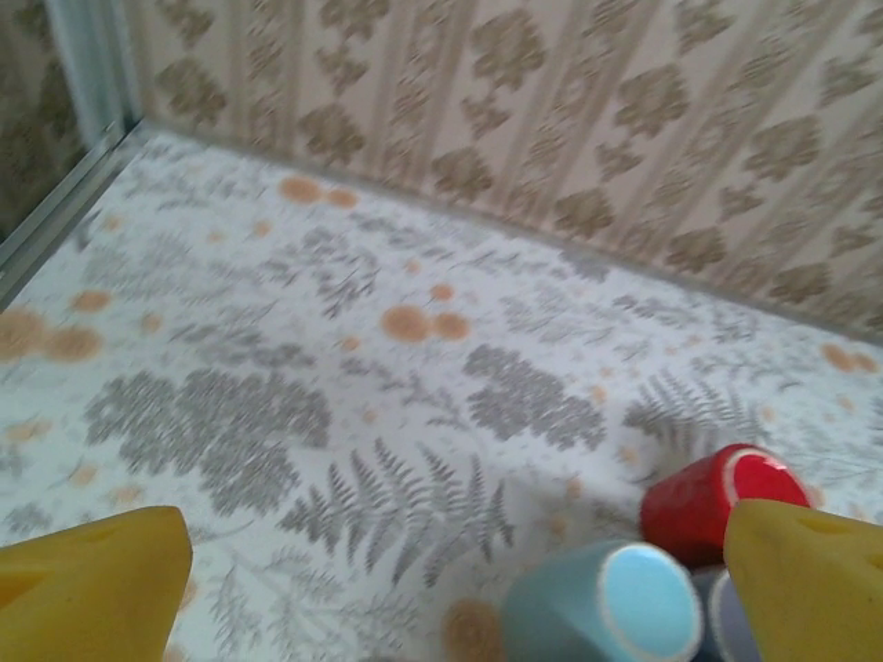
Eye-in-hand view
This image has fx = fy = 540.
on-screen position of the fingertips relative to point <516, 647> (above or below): above
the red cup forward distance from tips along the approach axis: 20.7 cm
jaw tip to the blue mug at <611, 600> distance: 20.6 cm
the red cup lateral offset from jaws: right 16.1 cm
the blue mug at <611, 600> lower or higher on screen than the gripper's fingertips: lower
